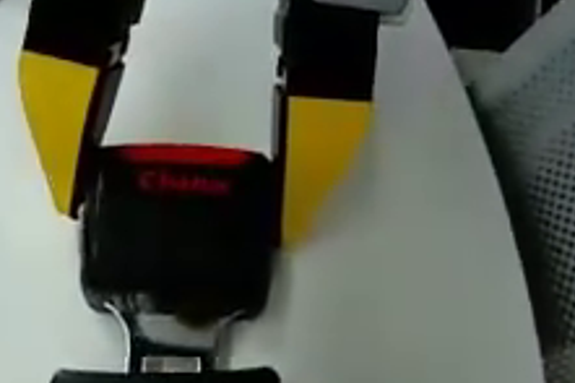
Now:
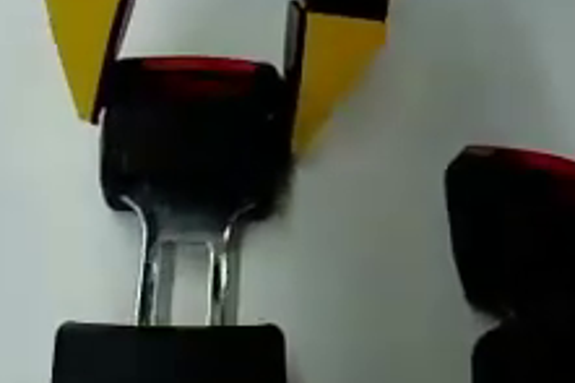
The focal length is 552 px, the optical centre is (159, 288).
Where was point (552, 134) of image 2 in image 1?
hidden
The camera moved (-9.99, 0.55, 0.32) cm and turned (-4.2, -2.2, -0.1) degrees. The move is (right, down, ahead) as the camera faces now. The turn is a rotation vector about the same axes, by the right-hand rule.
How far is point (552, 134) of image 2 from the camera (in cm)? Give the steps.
Match in image 1: hidden, so can't triangulate
Depth ≈ 16.4 cm
